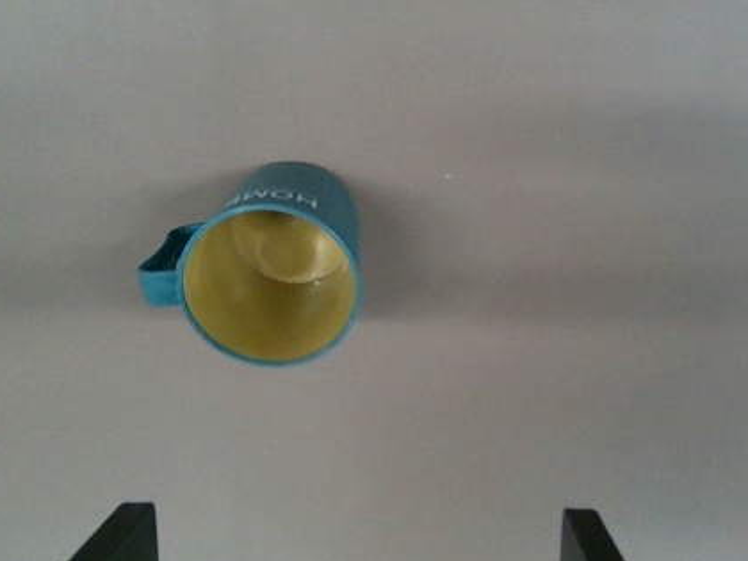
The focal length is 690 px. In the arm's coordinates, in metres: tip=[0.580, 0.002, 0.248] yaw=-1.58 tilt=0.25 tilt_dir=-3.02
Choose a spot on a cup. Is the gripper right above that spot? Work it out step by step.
Cup: pixel (266, 278)
Where the gripper would land: (371, 219)
Gap right in the picture ≈ -0.064 m
Gap up in the picture ≈ -0.036 m
Picture right, in the arm's axes = (cos(yaw), sin(yaw)) = (cos(-1.58), sin(-1.58)) = (-0.009, -1.000)
Picture up, in the arm's axes = (-sin(yaw), cos(yaw)) = (1.000, -0.009)
Move = gap right × picture right + gap up × picture up = -0.064 × (-0.009, -1.000) + (-0.036) × (1.000, -0.009) = (-0.035, 0.064) m
Target = tip + move = (0.580, 0.002) + (-0.035, 0.064) = (0.545, 0.066) m
Length of the move = √((-0.035)² + 0.064²) = 0.073 m
Lined up (within 0.02 m)? 0.073 ≥ 0.02, so no
